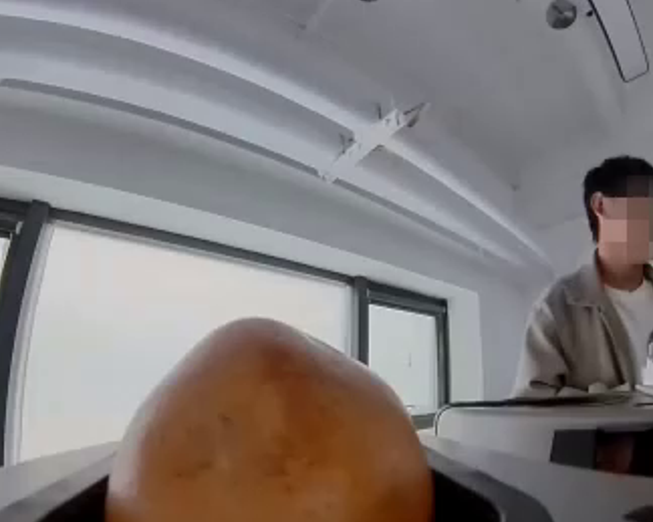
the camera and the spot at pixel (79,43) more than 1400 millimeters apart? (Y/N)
N
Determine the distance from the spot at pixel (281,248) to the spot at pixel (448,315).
Approx. 1495 millimeters
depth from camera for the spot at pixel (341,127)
Approx. 1085 millimeters
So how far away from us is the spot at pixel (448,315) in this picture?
Approx. 2251 millimeters
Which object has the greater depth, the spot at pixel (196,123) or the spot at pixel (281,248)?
The spot at pixel (281,248)
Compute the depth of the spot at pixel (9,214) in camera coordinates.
Approx. 798 millimeters
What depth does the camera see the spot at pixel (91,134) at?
Approx. 849 millimeters
